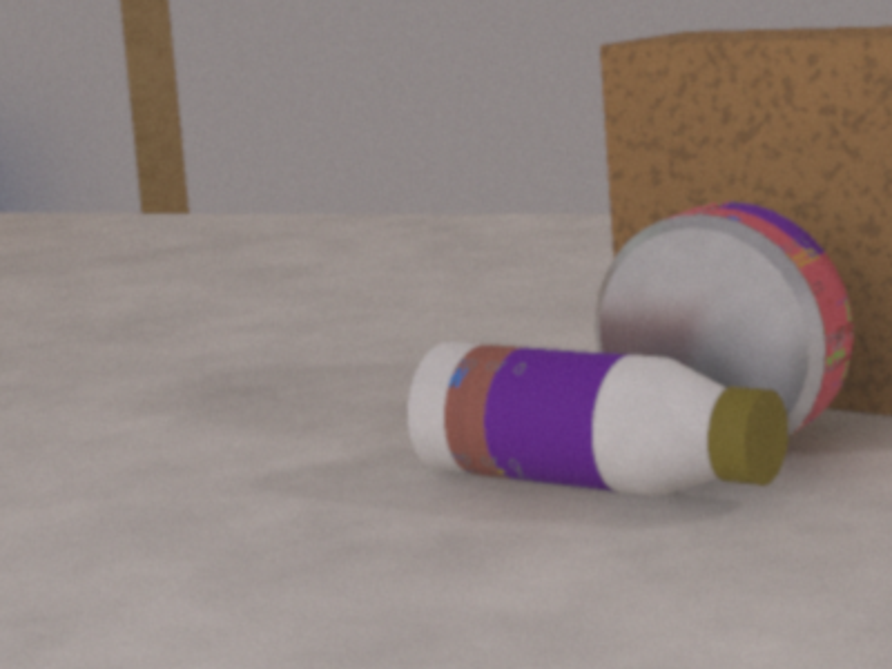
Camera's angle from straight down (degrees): 78 deg
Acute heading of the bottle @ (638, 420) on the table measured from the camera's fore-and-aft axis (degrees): 53 deg
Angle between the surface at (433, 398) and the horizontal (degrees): 67 deg
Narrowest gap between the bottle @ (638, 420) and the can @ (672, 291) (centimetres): 1.0cm
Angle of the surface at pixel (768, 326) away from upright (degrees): 0 deg
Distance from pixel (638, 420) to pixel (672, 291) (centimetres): 6.3cm
